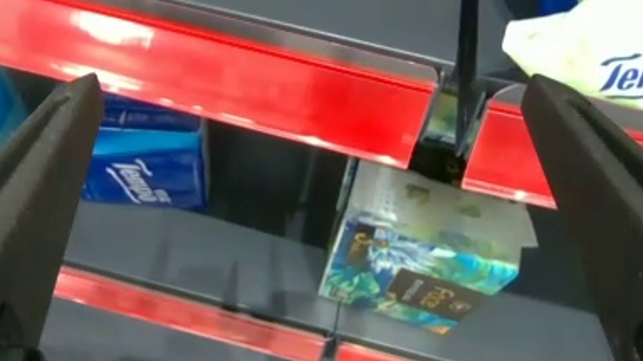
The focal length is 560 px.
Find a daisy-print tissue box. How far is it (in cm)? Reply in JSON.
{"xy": [430, 237], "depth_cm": 42.8}
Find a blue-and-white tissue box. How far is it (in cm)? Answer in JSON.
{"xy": [146, 168], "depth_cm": 58.8}
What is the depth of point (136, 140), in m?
0.545
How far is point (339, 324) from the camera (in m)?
0.594
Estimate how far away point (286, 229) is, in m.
0.657
